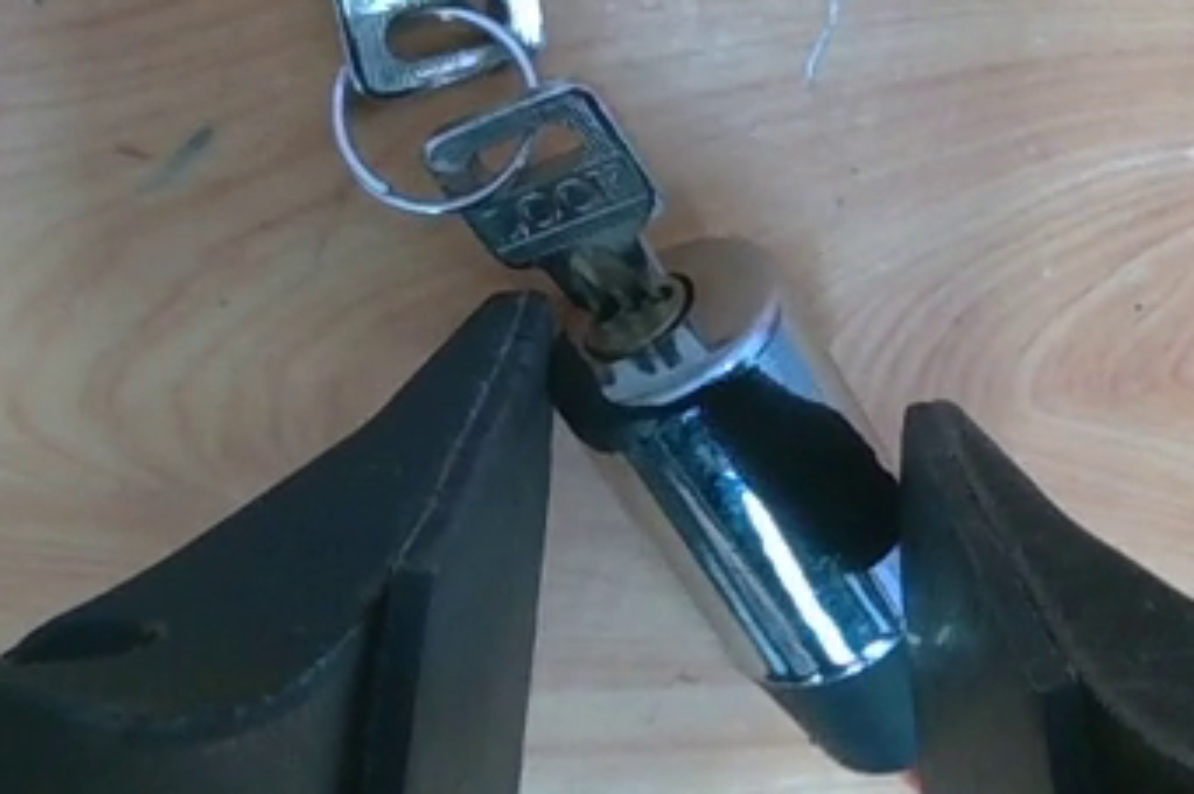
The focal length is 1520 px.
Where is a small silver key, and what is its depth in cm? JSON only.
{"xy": [568, 218], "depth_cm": 13.9}
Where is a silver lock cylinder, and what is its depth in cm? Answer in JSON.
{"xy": [723, 428], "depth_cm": 14.2}
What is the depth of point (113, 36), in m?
0.13
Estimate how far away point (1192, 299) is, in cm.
18.2
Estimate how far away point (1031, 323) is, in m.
0.17
